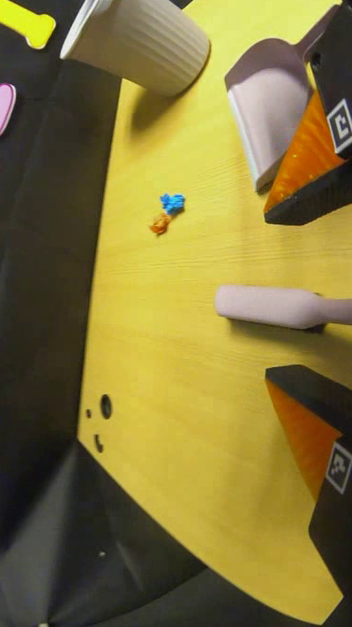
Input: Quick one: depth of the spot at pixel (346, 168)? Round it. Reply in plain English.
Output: Its depth is about 7 centimetres.
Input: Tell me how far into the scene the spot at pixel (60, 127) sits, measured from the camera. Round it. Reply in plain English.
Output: Roughly 51 centimetres from the viewpoint.
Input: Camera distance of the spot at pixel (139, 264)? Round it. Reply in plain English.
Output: The camera is 55 centimetres from the spot at pixel (139, 264).
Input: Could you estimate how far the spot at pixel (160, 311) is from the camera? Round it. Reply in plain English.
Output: Its depth is about 49 centimetres.
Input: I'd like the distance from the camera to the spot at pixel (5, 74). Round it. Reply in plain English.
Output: It's about 36 centimetres away.
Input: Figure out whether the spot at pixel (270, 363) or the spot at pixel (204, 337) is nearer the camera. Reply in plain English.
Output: The spot at pixel (270, 363) is nearer.
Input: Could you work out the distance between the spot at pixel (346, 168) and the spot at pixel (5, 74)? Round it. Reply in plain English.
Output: Around 68 centimetres, point to point.
